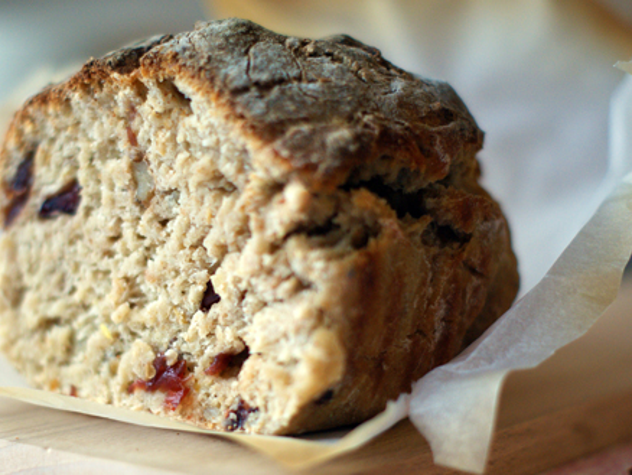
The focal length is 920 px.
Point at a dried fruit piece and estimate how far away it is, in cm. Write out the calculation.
Location: (166, 381)
Opposite edges: (130, 384), (186, 380)
Size in the image = sqrt((186 - 130)**2 + (384 - 380)**2) = 56 px
Real size ~ 1.4 cm
Distance from the camera = focal length * real size / size in the image = 920 * 1.4 / 56 = 23.0 cm
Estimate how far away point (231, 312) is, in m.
0.212
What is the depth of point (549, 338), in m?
0.216
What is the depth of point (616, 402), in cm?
25.2
